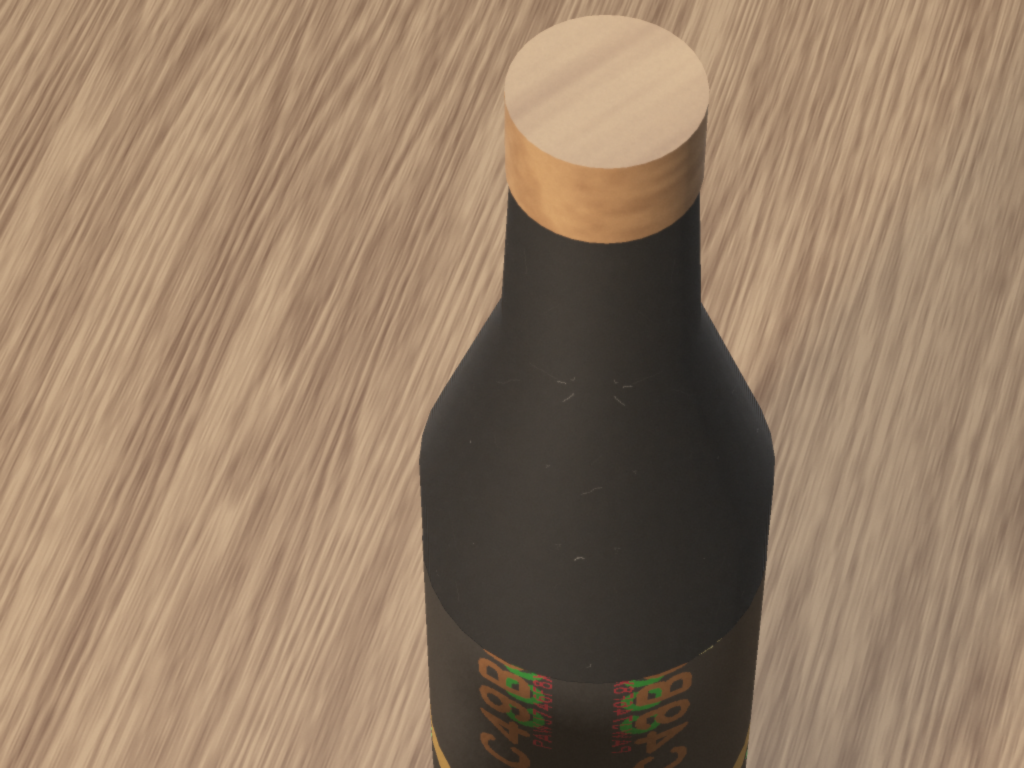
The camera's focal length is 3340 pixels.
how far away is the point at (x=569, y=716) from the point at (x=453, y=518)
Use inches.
2

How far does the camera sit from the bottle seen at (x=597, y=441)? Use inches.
21

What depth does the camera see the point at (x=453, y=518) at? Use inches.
22

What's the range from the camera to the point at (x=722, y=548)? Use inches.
22

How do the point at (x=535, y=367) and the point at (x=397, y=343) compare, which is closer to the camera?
point at (x=535, y=367)

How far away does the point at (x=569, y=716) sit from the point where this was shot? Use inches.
23

